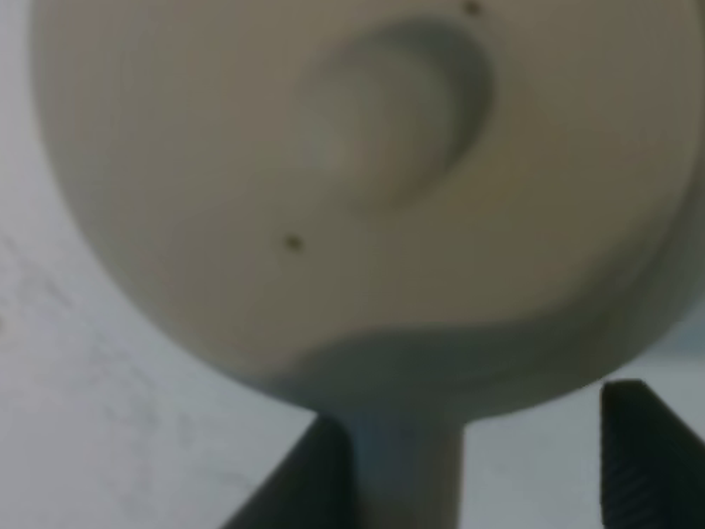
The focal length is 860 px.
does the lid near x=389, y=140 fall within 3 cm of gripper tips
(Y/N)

N

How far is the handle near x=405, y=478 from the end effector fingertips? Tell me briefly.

The handle near x=405, y=478 is located 16 mm from the end effector's fingertips.

